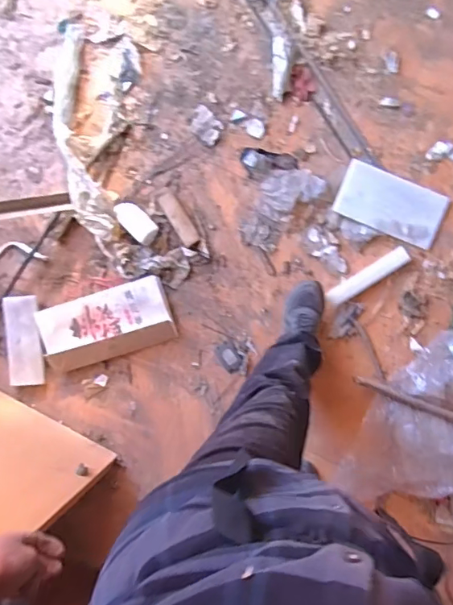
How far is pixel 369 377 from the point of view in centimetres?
127.1

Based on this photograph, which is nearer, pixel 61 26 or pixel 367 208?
pixel 367 208

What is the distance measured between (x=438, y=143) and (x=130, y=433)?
1147mm

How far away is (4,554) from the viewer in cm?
56.1

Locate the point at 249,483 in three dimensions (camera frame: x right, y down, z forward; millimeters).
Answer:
(26, 202, 543)

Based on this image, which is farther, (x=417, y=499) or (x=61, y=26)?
(x=61, y=26)

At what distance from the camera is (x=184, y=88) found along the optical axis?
1.417m

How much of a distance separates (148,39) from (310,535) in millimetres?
1395

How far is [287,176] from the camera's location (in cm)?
134.0

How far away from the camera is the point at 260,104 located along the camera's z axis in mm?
1369

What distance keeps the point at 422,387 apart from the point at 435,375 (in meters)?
0.048

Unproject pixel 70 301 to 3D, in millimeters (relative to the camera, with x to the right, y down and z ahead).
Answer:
(-418, 2, 1404)

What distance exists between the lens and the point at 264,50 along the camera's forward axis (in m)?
1.367

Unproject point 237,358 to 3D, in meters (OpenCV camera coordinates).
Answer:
(0.035, 0.156, 1.352)

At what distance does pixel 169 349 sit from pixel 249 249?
351mm

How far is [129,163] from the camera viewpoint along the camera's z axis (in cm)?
142.3

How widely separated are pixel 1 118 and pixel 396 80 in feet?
3.603

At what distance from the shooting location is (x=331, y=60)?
1.340 meters

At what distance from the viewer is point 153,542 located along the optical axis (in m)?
0.466

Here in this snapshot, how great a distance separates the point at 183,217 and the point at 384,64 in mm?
669
